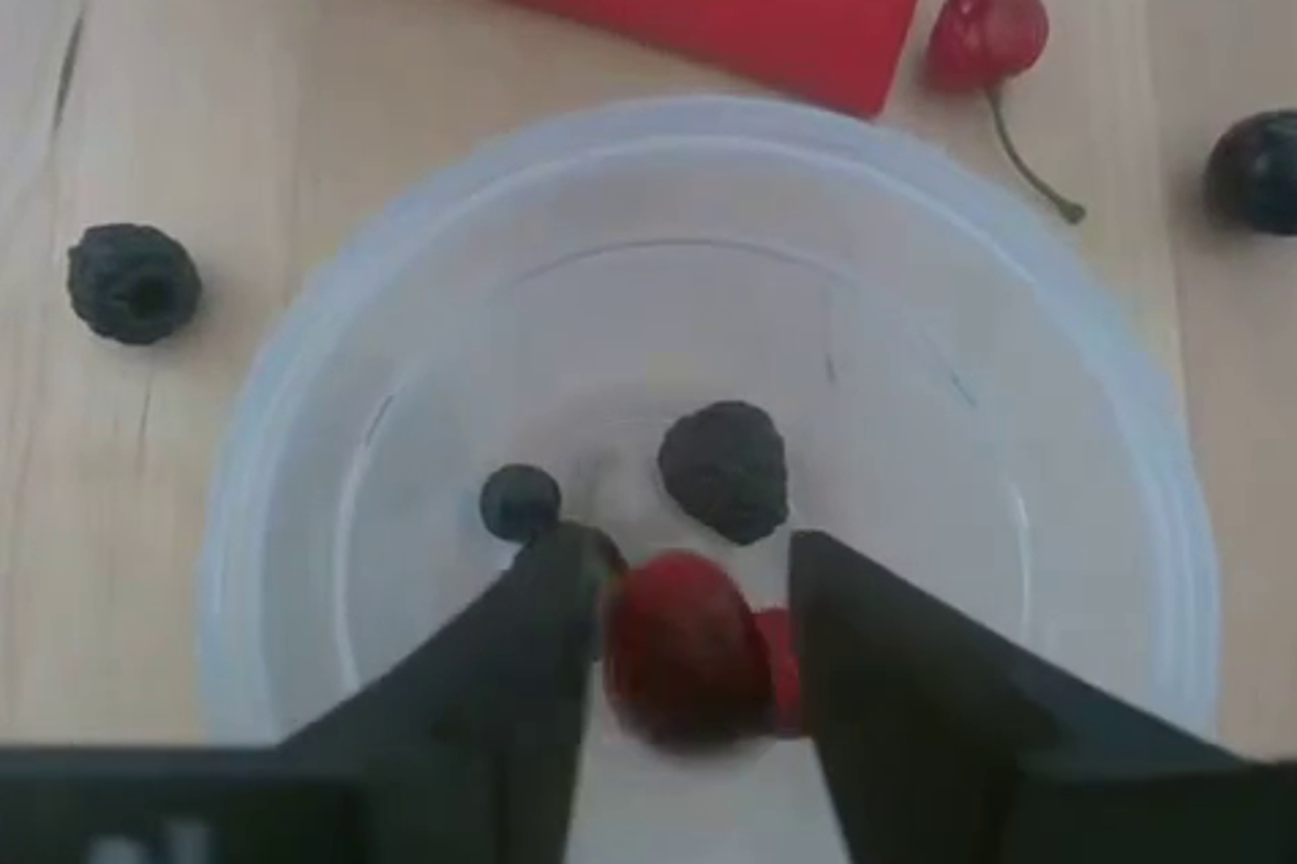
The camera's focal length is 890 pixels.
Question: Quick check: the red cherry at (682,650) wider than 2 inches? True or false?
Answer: False.

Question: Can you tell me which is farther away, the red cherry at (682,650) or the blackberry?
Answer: blackberry

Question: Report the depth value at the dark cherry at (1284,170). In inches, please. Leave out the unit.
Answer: 6.9

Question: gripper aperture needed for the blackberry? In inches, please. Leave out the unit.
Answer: 1.0

